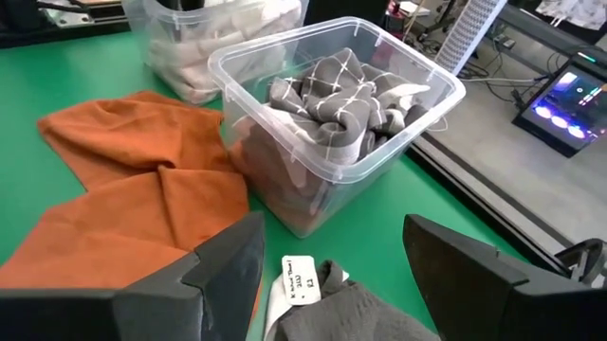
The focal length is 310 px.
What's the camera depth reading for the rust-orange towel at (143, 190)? I'd estimate 33.4 cm.
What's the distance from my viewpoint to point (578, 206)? Depth: 188.7 cm.
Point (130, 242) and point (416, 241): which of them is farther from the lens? I think point (130, 242).
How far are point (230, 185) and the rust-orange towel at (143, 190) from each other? 9.4 cm
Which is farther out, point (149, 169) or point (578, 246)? Point (578, 246) is deeper.
